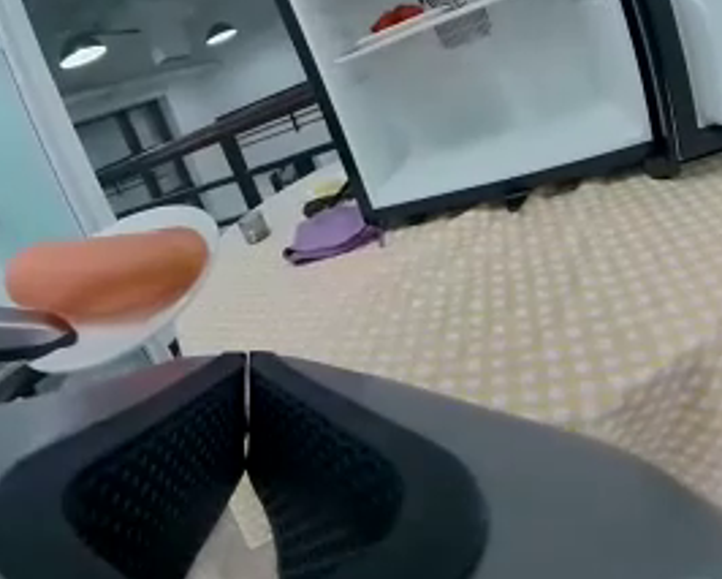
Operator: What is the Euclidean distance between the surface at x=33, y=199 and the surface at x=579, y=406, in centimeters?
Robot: ~198.9 cm
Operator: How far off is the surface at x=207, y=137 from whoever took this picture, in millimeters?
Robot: ~1421 mm
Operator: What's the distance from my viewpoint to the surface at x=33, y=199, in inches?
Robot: ~56.0 in
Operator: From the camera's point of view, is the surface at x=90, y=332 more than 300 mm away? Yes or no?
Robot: No
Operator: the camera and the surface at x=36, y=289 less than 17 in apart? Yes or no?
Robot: Yes
